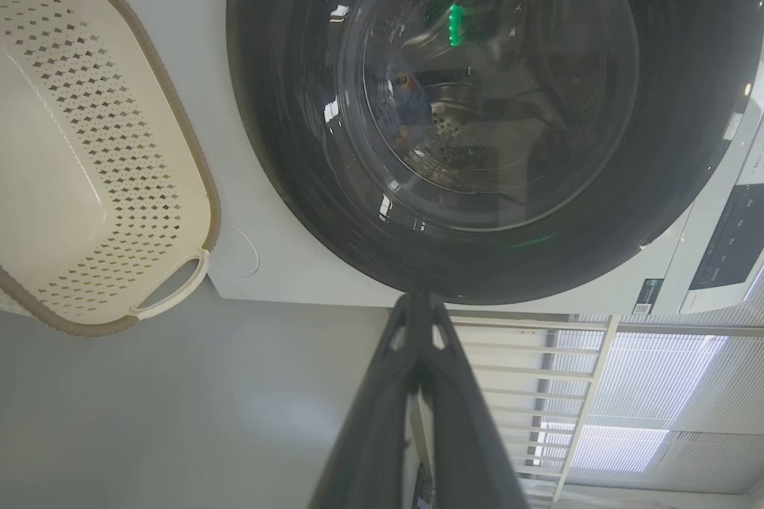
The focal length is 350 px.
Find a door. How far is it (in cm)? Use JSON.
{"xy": [312, 189], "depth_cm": 38.6}
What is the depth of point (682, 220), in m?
0.392
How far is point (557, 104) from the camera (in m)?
0.365
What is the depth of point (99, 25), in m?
0.301
